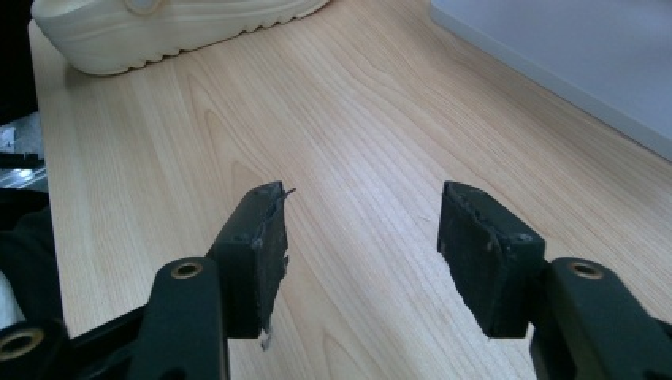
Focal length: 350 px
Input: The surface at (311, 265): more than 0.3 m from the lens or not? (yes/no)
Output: no
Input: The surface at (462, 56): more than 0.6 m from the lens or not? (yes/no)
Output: no
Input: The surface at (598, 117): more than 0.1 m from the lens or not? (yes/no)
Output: yes
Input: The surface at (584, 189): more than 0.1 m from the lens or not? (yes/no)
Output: yes
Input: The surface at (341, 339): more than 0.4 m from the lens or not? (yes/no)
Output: no
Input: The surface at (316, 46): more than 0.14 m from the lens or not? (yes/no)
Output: yes
